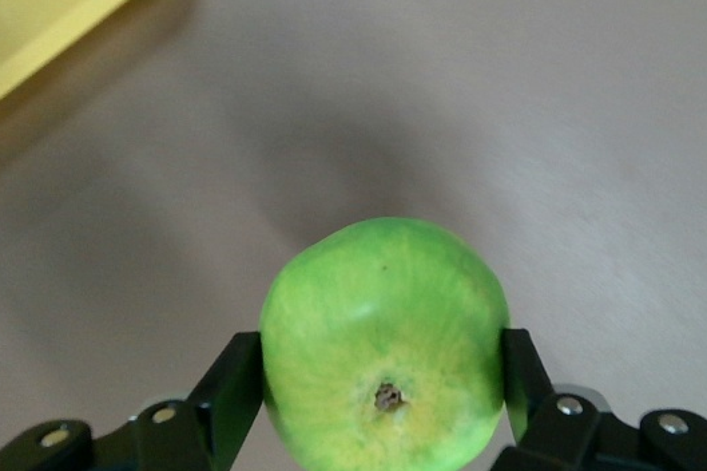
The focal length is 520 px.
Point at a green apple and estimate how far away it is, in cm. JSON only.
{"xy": [381, 324], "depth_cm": 13.4}
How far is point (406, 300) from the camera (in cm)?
13.6
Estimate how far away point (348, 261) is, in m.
0.144
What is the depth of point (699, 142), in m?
0.277
